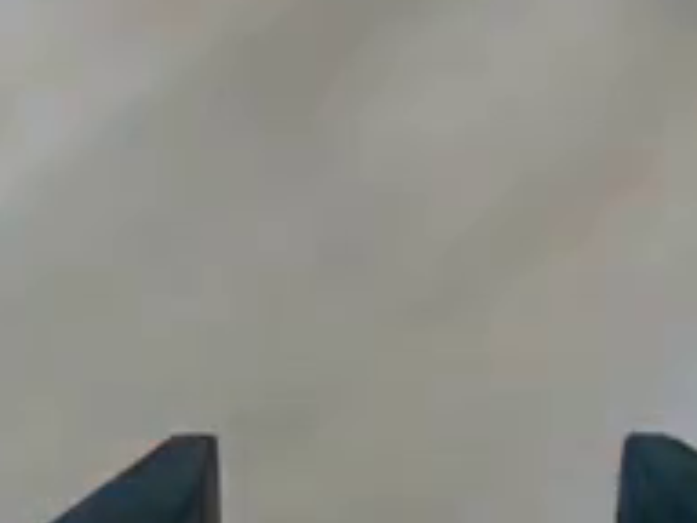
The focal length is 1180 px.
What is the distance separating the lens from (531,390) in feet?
0.689

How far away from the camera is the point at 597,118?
0.226 m

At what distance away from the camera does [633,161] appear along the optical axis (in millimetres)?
223

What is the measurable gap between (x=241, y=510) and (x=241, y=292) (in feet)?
0.131

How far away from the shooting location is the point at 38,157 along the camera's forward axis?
230 mm

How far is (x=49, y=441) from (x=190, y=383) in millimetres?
28

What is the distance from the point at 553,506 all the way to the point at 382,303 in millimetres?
47

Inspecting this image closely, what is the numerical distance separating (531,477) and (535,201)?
51 millimetres

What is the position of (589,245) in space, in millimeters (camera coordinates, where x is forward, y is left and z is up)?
(218, -44, 3)

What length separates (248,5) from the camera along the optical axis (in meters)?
0.238

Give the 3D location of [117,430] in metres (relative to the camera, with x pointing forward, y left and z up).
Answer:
(0.212, 0.042, -0.031)

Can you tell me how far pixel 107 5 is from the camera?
240 mm

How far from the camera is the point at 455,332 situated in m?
0.214

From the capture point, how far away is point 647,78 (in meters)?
0.228

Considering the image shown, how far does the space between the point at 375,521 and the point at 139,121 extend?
9.0cm

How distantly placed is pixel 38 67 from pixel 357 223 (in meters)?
0.073

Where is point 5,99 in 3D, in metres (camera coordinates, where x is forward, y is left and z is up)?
(0.234, 0.069, 0.032)

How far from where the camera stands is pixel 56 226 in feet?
0.738
